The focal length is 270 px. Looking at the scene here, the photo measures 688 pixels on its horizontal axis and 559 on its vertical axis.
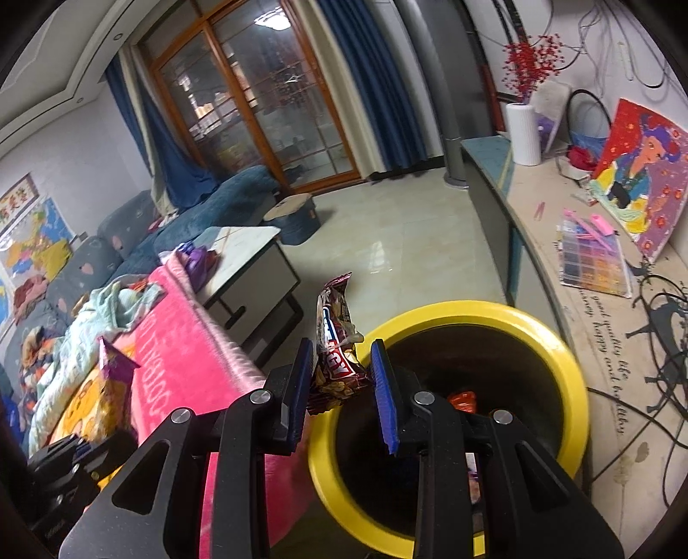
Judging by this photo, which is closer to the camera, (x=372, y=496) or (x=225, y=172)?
(x=372, y=496)

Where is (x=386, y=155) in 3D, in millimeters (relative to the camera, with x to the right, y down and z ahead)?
(324, -918, 1739)

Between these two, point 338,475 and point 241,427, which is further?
point 338,475

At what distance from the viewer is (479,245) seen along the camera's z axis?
42.68 inches

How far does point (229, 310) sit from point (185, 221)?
51.17 inches

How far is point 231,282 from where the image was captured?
81.3cm

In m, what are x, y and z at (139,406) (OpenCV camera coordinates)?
(-0.301, 0.184, 0.273)

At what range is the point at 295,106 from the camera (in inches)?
76.09

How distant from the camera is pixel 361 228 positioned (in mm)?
1556

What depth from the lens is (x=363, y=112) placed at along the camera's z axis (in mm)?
1549

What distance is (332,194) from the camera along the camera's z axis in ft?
7.144

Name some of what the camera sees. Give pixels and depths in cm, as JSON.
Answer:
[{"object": "coffee table", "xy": [250, 258], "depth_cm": 83.5}, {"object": "low cabinet", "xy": [538, 241], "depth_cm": 39.8}]

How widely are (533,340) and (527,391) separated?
0.072 meters

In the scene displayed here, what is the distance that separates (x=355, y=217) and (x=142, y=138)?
93.29 inches

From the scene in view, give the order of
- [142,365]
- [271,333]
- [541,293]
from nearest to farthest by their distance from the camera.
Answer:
[142,365] → [541,293] → [271,333]

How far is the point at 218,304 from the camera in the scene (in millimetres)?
797

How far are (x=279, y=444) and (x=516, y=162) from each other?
0.924m

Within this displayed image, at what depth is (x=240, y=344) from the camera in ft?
2.963
